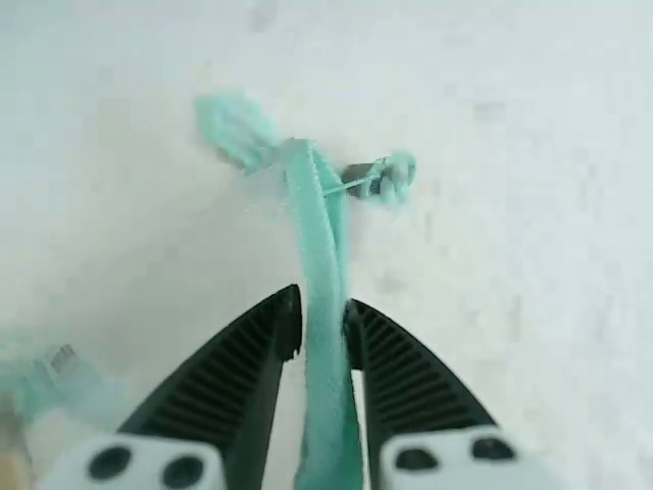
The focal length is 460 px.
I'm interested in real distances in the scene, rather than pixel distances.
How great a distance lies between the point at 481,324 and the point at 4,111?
0.317 metres

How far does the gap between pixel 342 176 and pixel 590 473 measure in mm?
190

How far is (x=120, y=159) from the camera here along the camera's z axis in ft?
0.904

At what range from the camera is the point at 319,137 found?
0.266m

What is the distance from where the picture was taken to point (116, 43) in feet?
0.971

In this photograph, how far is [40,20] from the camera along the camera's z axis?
0.307m

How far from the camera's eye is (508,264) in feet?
0.785

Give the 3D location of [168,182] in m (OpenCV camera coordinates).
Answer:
(-0.098, -0.037, 0.269)

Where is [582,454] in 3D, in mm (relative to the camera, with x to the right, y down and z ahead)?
(115, 98, 216)

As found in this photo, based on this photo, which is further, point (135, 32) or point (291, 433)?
point (135, 32)

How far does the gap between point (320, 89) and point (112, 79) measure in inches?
5.22

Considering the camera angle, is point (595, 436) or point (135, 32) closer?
point (595, 436)

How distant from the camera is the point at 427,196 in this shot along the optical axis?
0.828 ft

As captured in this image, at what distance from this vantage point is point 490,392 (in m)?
0.226

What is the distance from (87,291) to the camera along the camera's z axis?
0.258 metres

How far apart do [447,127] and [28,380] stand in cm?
26.7

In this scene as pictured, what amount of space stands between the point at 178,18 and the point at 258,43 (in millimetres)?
58

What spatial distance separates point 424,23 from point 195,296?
208 mm

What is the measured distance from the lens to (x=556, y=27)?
268 mm

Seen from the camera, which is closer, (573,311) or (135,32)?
(573,311)

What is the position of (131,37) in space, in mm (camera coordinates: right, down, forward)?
(-132, -133, 296)
